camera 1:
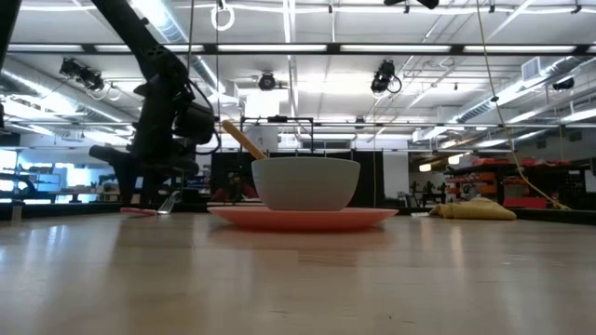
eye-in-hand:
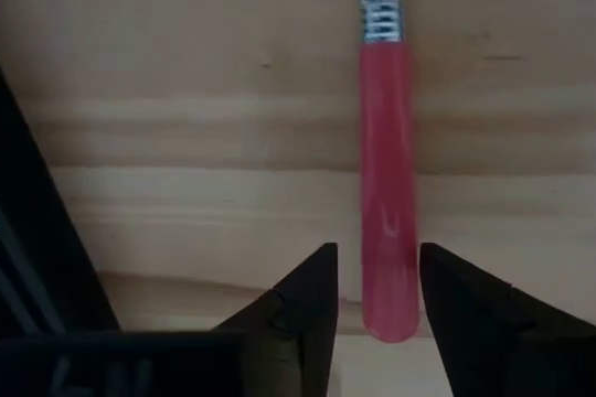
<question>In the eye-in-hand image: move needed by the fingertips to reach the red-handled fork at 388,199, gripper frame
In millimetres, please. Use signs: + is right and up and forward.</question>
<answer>+1, +22, -2</answer>
